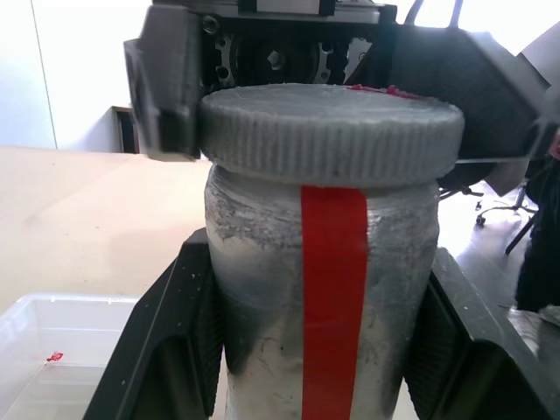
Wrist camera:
From this vantage point, how far off is the spot at (448, 399) in centimetres? Just the number.
=> 6.1
Check whether the distance from the camera to the spot at (193, 276) is below 10 centimetres. Return a boolean.
=> True
Now determine: the spot at (431, 69) or the spot at (176, 153), which is farther from the camera?
=> spot at (431, 69)
